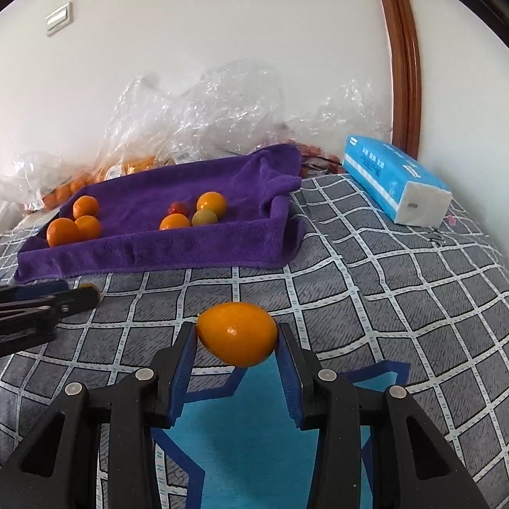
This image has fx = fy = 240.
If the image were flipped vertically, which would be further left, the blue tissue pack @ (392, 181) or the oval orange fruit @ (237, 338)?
the oval orange fruit

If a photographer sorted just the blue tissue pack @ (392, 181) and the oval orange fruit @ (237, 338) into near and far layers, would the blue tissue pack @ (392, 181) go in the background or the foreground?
the background

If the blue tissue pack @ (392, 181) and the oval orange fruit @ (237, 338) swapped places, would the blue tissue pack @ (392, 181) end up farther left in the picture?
yes

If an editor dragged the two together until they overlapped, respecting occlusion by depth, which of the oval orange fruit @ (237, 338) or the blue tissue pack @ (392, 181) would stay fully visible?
the oval orange fruit

